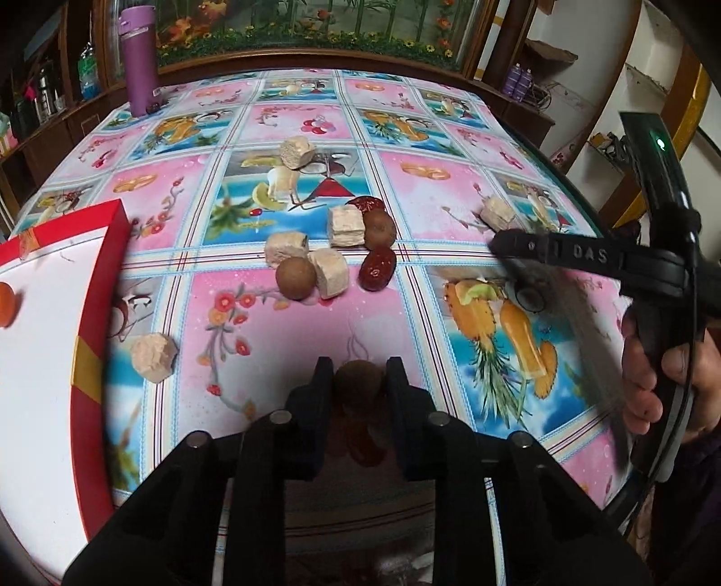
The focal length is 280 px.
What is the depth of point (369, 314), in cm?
14.9
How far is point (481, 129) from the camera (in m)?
0.390
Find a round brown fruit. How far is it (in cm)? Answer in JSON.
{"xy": [294, 273], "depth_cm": 13.3}
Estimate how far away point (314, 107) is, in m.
0.308
